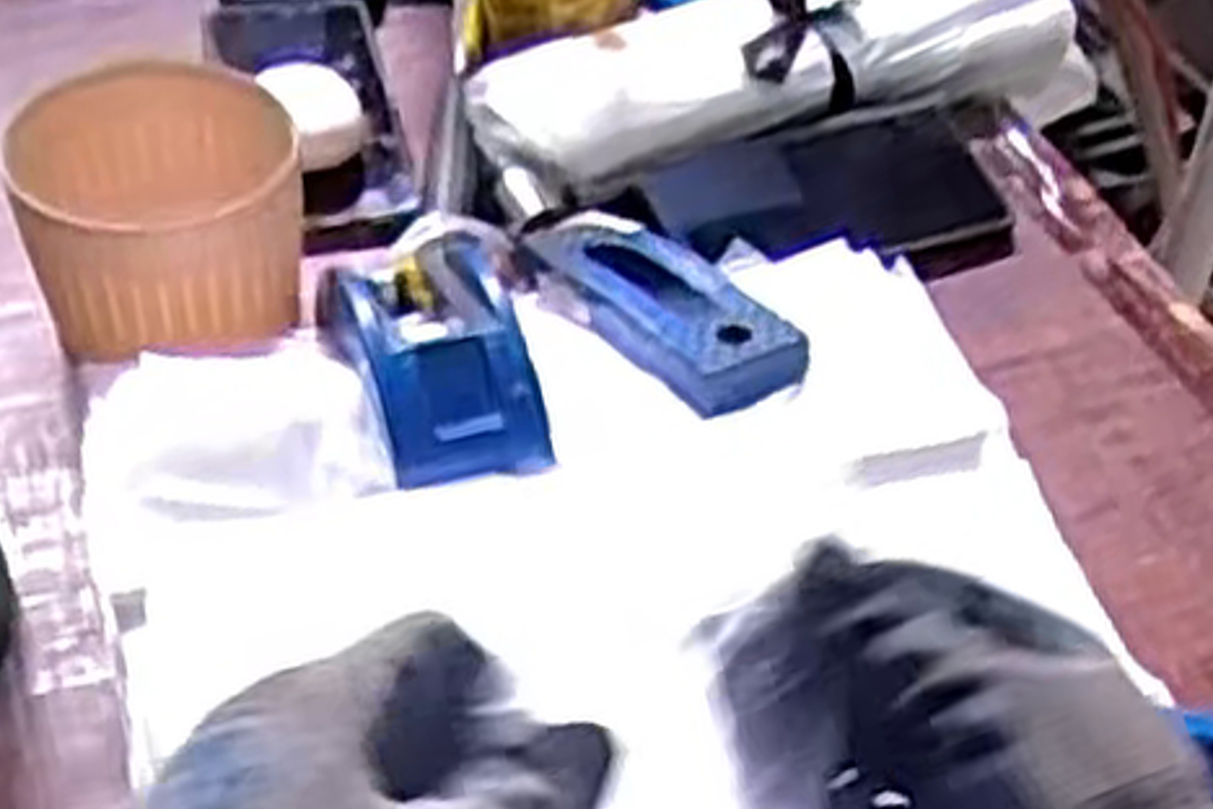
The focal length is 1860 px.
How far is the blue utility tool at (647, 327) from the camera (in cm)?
73.6
